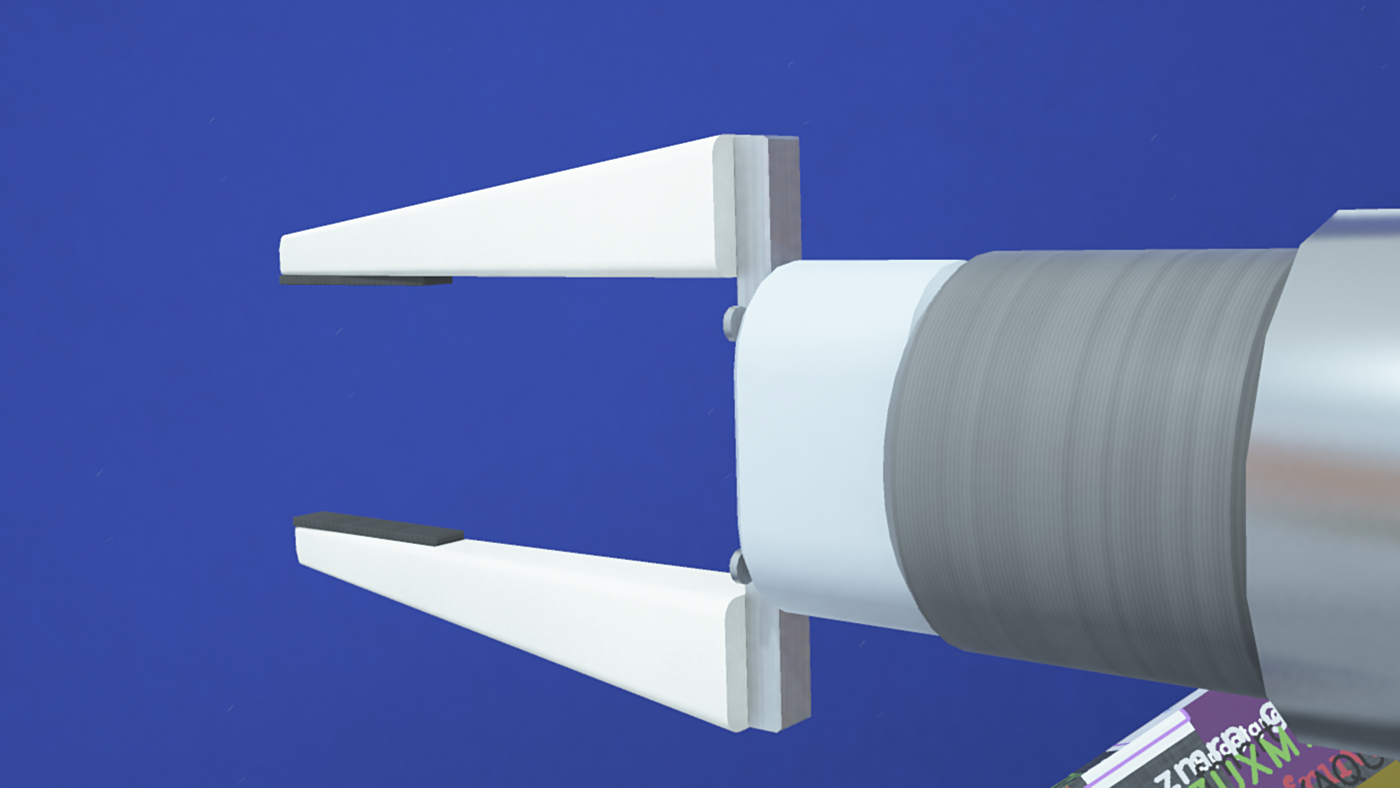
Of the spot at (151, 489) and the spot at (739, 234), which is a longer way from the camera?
the spot at (151, 489)
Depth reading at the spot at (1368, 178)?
4.4 feet from the camera.
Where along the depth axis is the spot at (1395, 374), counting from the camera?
It's 0.5 feet away.
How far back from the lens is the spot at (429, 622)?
It's about 4.1 feet away.
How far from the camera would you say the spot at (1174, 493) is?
It's 0.6 feet away.
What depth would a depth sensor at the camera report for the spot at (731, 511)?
4.2 feet.
